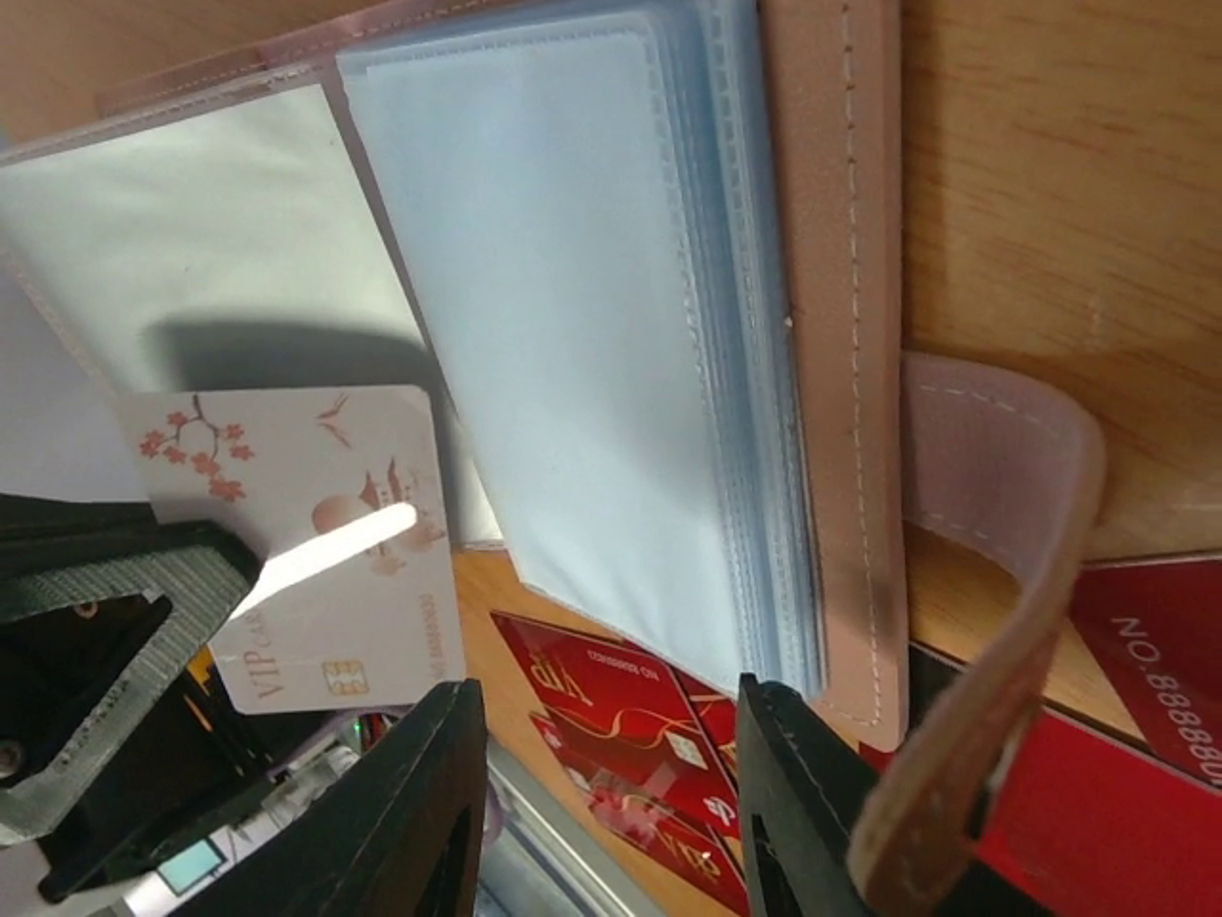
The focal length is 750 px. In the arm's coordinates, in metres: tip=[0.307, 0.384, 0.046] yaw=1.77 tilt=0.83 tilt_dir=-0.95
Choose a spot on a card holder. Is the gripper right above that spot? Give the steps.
Card holder: at (569, 157)
Spot straight below the gripper: (729, 608)
Offset right in the picture: about -0.028 m
Offset up in the picture: about 0.057 m
Picture right, in the arm's axes = (cos(yaw), sin(yaw)) = (cos(1.77), sin(1.77)) = (-0.198, 0.980)
Picture up, in the arm's axes = (-sin(yaw), cos(yaw)) = (-0.980, -0.198)
Move = offset right * picture right + offset up * picture up = -0.028 * (-0.198, 0.980) + 0.057 * (-0.980, -0.198) = (-0.050, -0.039) m
Target = tip + move = (0.307, 0.384) + (-0.050, -0.039) = (0.257, 0.345) m
Distance to move = sqrt((-0.050)^2 + (-0.039)^2) = 0.063 m
Lined up (within 0.02 m)? 0.063 >= 0.02, so no
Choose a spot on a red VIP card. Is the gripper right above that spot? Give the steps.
Red VIP card: at (617, 705)
Spot straight below the gripper: (729, 608)
Offset right in the picture: about -0.031 m
Offset up in the picture: about -0.083 m
Picture right, in the arm's axes = (cos(yaw), sin(yaw)) = (cos(1.77), sin(1.77)) = (-0.198, 0.980)
Picture up, in the arm's axes = (-sin(yaw), cos(yaw)) = (-0.980, -0.198)
Move = offset right * picture right + offset up * picture up = -0.031 * (-0.198, 0.980) + (-0.083) * (-0.980, -0.198) = (0.087, -0.014) m
Target = tip + move = (0.307, 0.384) + (0.087, -0.014) = (0.394, 0.370) m
Distance to move = sqrt(0.087^2 + (-0.014)^2) = 0.088 m
Lined up (within 0.02 m)? 0.088 >= 0.02, so no
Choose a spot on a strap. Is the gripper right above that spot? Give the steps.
Strap: at (1003, 453)
Spot straight below the gripper: (729, 608)
Offset right in the picture: about 0.022 m
Offset up in the picture: about 0.040 m
Picture right, in the arm's axes = (cos(yaw), sin(yaw)) = (cos(1.77), sin(1.77)) = (-0.198, 0.980)
Picture up, in the arm's axes = (-sin(yaw), cos(yaw)) = (-0.980, -0.198)
Move = offset right * picture right + offset up * picture up = 0.022 * (-0.198, 0.980) + 0.040 * (-0.980, -0.198) = (-0.044, 0.014) m
Target = tip + move = (0.307, 0.384) + (-0.044, 0.014) = (0.263, 0.398) m
Distance to move = sqrt((-0.044)^2 + 0.014^2) = 0.046 m
Lined up (within 0.02 m)? 0.046 >= 0.02, so no
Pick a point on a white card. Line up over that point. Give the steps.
White card: at (287, 467)
Spot straight below the gripper: (729, 608)
Offset right in the picture: about -0.078 m
Offset up in the picture: about -0.006 m, ignoring height (the point only appears above the landing spot because of the viewpoint)
Picture right, in the arm's axes = (cos(yaw), sin(yaw)) = (cos(1.77), sin(1.77)) = (-0.198, 0.980)
Picture up, in the arm's axes = (-sin(yaw), cos(yaw)) = (-0.980, -0.198)
Move = offset right * picture right + offset up * picture up = -0.078 * (-0.198, 0.980) + (-0.006) * (-0.980, -0.198) = (0.021, -0.075) m
Target = tip + move = (0.307, 0.384) + (0.021, -0.075) = (0.328, 0.309) m
Distance to move = sqrt(0.021^2 + (-0.075)^2) = 0.078 m
Lined up before the move (within 0.02 m)? 0.078 >= 0.02, so no
